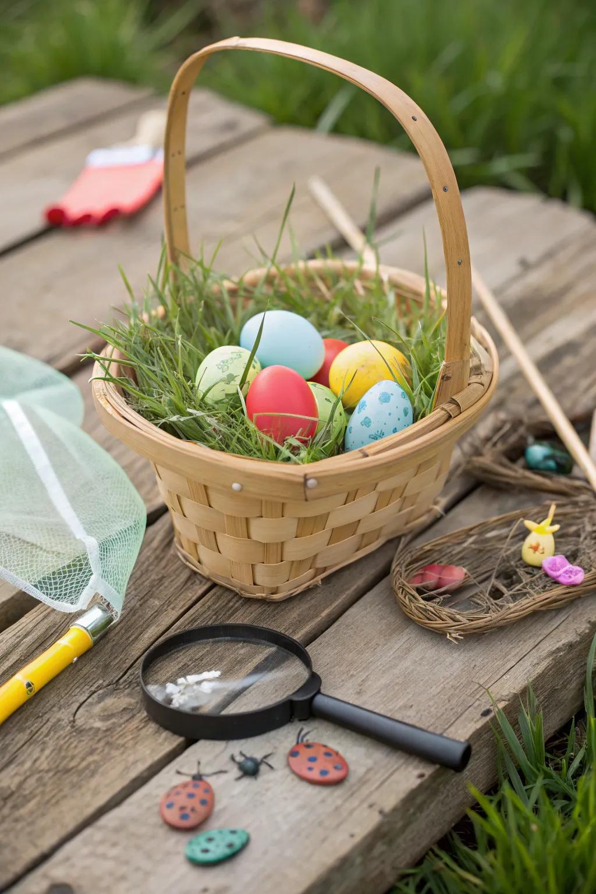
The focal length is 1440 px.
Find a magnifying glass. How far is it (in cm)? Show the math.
Pixel: (261, 691)
Endpoints: (143, 662), (470, 747)
Size in pixels = √((470 − 143)² + (747 − 662)²) = 338 px
Actual size ≈ 17.7 cm
Distance = focal length × actual size / size in pixels = 1440 × 17.7 / 338 = 75.4 cm
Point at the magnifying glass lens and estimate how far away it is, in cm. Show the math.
Pixel: (225, 677)
Endpoints: (145, 680), (309, 671)
Size in pixels = √((309 − 145)² + (680 − 671)²) = 164 px
Actual size ≈ 8.7 cm
Distance = focal length × actual size / size in pixels = 1440 × 8.7 / 164 = 76.4 cm
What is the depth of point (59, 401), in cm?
95.5
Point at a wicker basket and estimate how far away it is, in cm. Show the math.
Pixel: (343, 489)
Endpoints: (276, 596), (375, 78)
Size in pixels = √((375 − 276)² + (596 − 78)²) = 527 px
Actual size ≈ 28.5 cm
Distance = focal length × actual size / size in pixels = 1440 × 28.5 / 527 = 77.9 cm
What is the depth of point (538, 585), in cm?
82.9
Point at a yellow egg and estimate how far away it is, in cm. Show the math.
Pixel: (365, 369)
Endpoints: (329, 383), (402, 354)
Size in pixels = √((402 − 329)² + (383 − 354)²) = 79 px
Actual size ≈ 4.6 cm
Distance = focal length × actual size / size in pixels = 1440 × 4.6 / 79 = 83.8 cm
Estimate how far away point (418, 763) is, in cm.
73.6
